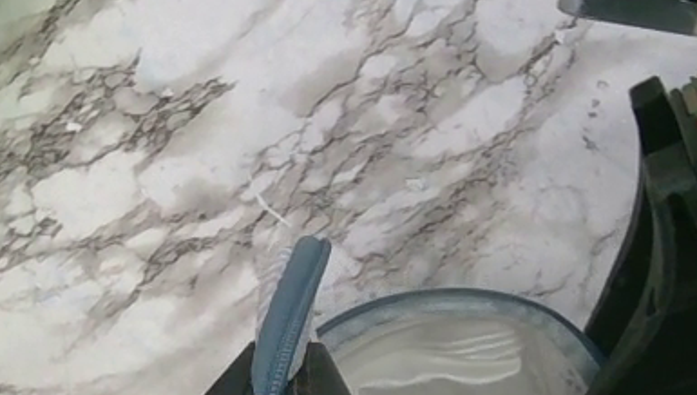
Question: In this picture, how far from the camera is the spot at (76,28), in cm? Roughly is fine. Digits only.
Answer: 45

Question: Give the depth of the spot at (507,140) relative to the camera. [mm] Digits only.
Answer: 442

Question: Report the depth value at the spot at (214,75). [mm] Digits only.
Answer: 448

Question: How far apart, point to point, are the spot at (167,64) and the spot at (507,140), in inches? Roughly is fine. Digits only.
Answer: 8

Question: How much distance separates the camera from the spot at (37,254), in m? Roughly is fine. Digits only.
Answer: 0.42

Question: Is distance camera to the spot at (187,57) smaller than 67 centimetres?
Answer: yes

